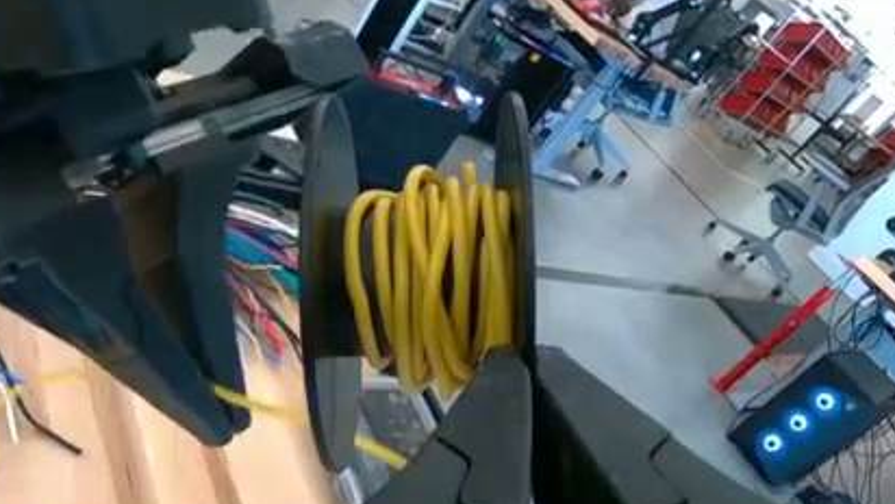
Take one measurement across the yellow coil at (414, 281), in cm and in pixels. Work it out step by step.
True size ≈ 3.0 cm
Opposite edges: (347, 284), (512, 278)
Size in the image = √((512 − 347)² + (284 − 278)²) = 165 px
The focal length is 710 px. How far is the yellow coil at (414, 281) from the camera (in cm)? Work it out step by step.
Distance from the camera = focal length × true size / size in the image = 710 × 3.0 / 165 = 12.9 cm
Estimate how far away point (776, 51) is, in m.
4.58
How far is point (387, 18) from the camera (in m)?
2.35
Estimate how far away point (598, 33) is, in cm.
298.7
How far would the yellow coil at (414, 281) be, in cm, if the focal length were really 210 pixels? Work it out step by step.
Distance from the camera = focal length × true size / size in the image = 210 × 3.0 / 165 = 3.8 cm
